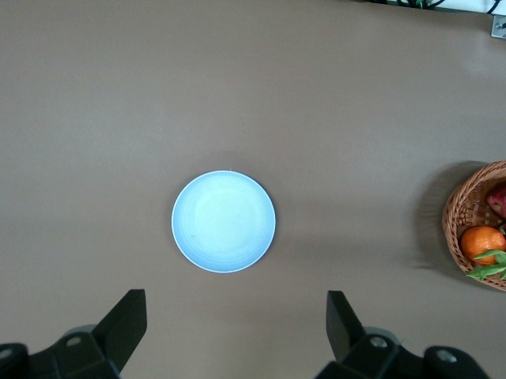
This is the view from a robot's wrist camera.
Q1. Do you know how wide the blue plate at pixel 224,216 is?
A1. 7.9 in

